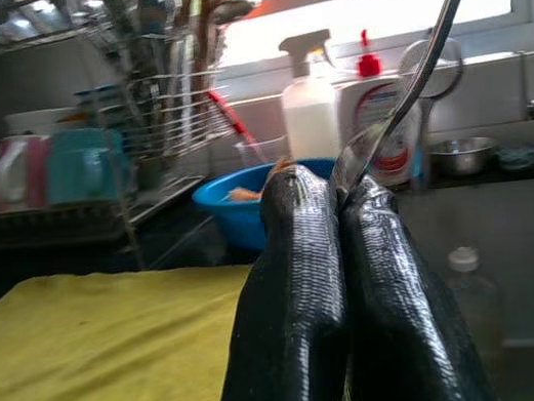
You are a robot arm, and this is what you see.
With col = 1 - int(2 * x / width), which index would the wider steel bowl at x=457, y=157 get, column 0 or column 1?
Column 0
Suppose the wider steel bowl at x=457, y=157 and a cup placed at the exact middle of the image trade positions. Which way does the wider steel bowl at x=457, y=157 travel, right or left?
Left
